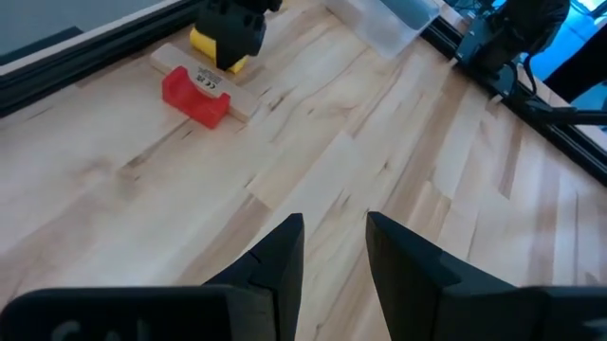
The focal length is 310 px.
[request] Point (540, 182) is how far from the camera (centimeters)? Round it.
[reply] 51 centimeters
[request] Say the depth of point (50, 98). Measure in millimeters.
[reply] 276 millimeters
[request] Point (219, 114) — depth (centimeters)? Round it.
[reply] 32 centimeters
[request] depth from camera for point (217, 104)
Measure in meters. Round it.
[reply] 0.31 meters
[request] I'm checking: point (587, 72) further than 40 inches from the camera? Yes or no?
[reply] yes
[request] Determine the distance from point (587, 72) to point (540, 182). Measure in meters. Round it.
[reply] 1.87 meters
